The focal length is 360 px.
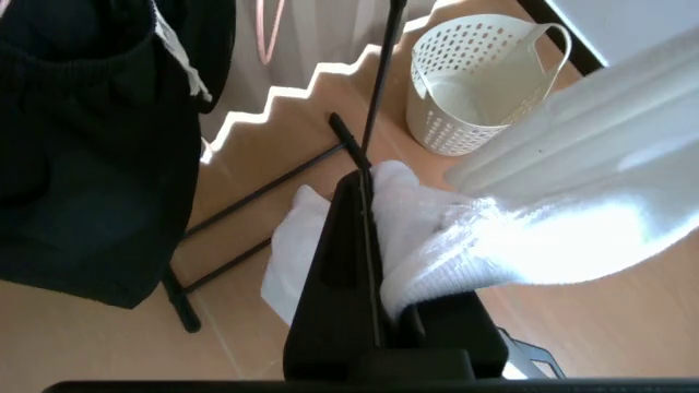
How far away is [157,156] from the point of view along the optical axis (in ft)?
1.454

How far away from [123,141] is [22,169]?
10.4cm

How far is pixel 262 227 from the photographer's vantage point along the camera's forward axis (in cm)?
123.0

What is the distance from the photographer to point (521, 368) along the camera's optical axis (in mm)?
876

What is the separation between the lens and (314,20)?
3.732 feet

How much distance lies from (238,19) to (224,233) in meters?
0.668

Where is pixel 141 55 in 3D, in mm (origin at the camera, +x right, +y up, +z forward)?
(-200, 138, 347)

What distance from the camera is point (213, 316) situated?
1148mm

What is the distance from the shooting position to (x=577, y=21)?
1373 mm

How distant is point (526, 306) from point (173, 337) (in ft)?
3.819

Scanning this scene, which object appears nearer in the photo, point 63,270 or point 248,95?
point 63,270

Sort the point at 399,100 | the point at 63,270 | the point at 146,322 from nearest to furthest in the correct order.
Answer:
the point at 63,270 → the point at 146,322 → the point at 399,100

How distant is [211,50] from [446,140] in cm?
82.2

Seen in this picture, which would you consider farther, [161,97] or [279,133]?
[279,133]

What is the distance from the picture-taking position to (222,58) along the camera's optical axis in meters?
0.587

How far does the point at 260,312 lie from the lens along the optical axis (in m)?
1.156

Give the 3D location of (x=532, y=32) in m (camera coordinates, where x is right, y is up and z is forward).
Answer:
(0.574, 0.506, 1.096)

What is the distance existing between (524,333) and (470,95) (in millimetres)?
875

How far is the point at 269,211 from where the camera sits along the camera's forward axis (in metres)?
1.246

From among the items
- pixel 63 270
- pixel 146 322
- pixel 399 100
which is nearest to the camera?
pixel 63 270

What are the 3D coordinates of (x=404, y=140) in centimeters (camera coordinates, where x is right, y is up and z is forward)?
(21.8, 21.0, 134.0)

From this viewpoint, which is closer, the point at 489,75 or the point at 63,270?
the point at 63,270

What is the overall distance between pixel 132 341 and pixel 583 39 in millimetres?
1935
